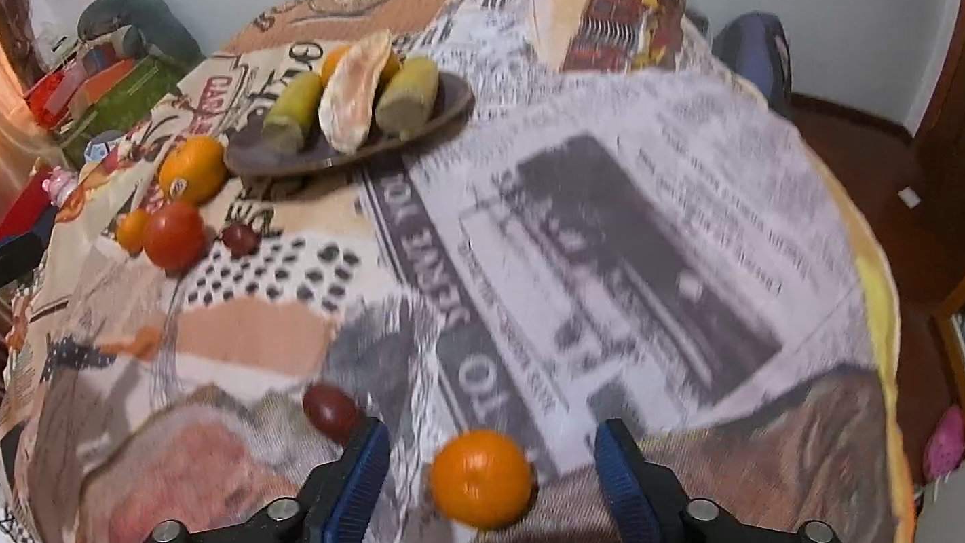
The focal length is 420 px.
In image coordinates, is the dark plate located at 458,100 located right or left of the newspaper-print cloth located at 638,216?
left

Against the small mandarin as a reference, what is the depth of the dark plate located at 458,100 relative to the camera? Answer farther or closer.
farther

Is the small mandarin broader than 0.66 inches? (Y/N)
Y

